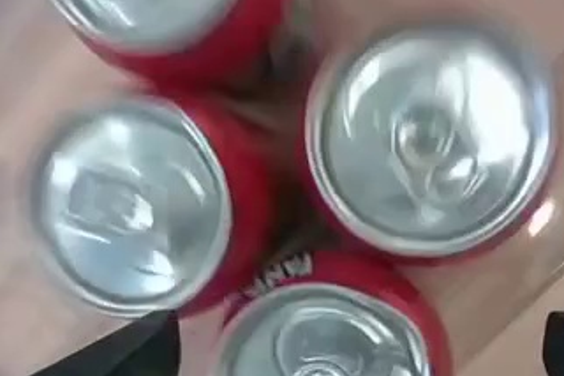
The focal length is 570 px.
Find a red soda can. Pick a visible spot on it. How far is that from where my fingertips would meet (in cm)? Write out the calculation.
Where the fingertips would meet: pixel (366, 335), depth ≈ 11.0 cm
Red soda can: pixel (427, 142), depth ≈ 12.6 cm
Ahead = object depth - fingertip depth = 12.6 - 11.0 = 1.6 cm
Right of the fingertips ≈ 1.5 cm
Down from the fingertips ≈ -4.0 cm
Distance = √(ahead² + right² + down²) = √(1.6² + 1.5² + (-4.0)²) = 4.6 cm
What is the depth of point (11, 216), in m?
0.280
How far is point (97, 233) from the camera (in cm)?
14.2
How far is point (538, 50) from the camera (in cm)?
23.5
